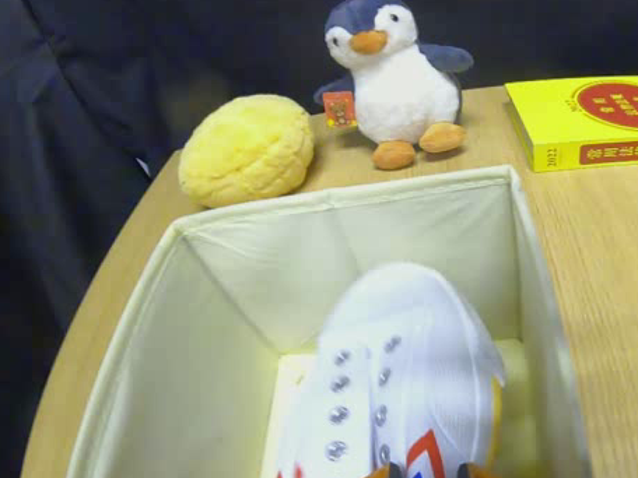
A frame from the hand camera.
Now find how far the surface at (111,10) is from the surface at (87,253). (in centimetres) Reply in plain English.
The 3D distance between the surface at (87,253) and the surface at (111,10) comes to 55.6cm.

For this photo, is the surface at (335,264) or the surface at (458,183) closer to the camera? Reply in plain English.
Measured from the camera, the closer of the surface at (335,264) and the surface at (458,183) is the surface at (458,183).

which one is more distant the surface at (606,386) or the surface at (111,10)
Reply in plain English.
Measured from the camera, the farther of the surface at (606,386) and the surface at (111,10) is the surface at (111,10).

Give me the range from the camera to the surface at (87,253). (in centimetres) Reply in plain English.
The distance between the lens and the surface at (87,253) is 88.2cm.

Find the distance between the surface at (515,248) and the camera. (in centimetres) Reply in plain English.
Along the camera's viewing axis, the surface at (515,248) is 22.1cm out.

